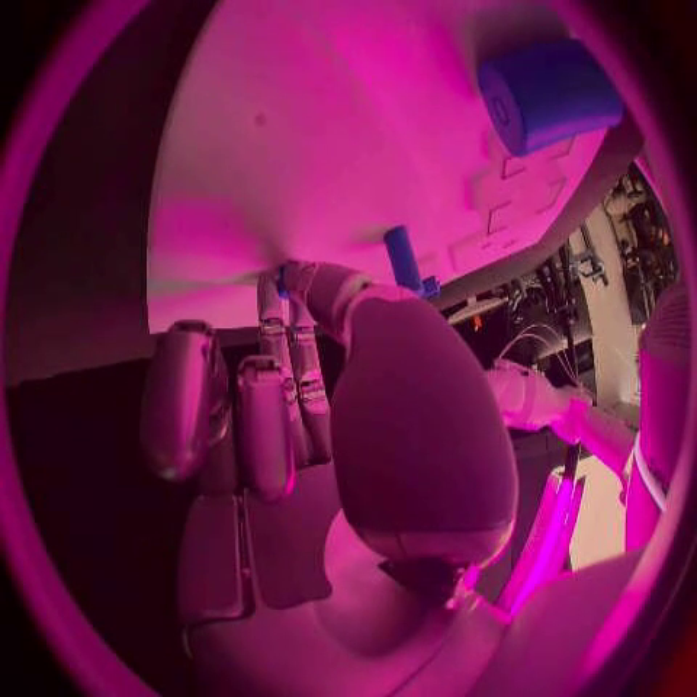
camera proximity the spot at pixel x=414, y=240 vs the peg near x=402, y=260: peg near x=402, y=260
point-to-point distance the peg near x=402, y=260–the spot at pixel x=411, y=235 (mm): 51
viewer distance to the spot at pixel x=414, y=193 (mm): 100
estimated depth of the spot at pixel x=453, y=265 (mm): 226
the spot at pixel x=411, y=235 camera range (mm): 143
